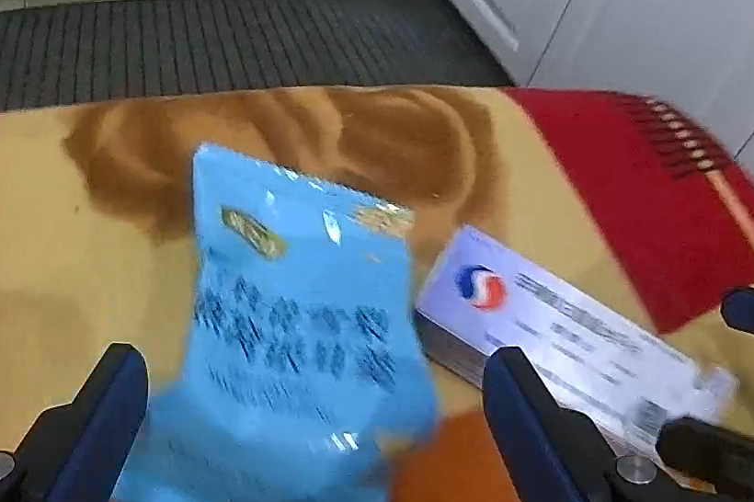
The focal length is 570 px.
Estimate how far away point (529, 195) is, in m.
0.24
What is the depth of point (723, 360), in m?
0.20
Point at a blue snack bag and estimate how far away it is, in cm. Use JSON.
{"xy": [268, 452], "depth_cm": 11.4}
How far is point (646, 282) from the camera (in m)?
0.22
